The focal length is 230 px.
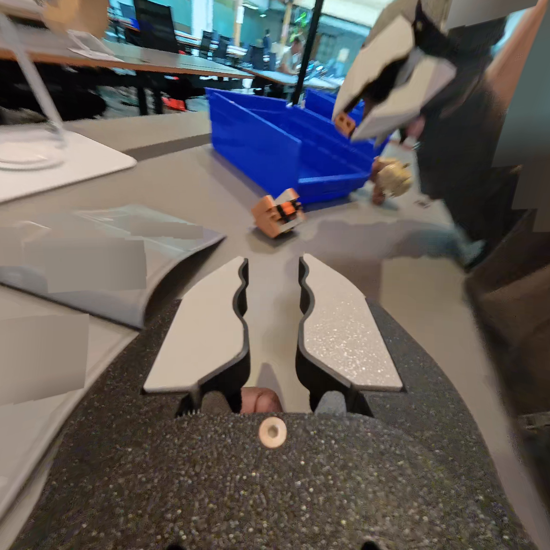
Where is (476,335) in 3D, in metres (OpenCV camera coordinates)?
(0.241, 0.072, 0.276)

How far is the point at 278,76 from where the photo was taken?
3635 mm

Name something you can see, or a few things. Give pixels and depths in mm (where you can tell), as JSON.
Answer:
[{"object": "open instruction booklet", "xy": [119, 256]}, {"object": "orange brick", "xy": [344, 123], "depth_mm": 192}, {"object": "blue divided bin", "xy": [267, 143], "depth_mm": 364}]

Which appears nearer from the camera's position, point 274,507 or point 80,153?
point 274,507

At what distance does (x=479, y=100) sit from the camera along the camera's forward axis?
250mm

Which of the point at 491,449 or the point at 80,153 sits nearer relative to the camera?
the point at 491,449

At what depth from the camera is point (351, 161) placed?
1.554ft

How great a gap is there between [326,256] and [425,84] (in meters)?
0.191

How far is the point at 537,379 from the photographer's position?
0.700ft

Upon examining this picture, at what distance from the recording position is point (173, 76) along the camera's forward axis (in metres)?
2.102

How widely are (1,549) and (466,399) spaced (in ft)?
1.030

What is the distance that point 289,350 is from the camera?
204mm

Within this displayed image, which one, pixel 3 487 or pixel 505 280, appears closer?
pixel 3 487

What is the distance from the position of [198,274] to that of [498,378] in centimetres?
32.8

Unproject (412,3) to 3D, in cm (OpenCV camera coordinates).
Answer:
(11.1, -22.1, 18.8)

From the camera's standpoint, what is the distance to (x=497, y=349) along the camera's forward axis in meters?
0.265

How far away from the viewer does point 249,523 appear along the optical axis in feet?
0.126

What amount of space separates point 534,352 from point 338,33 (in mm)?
7207
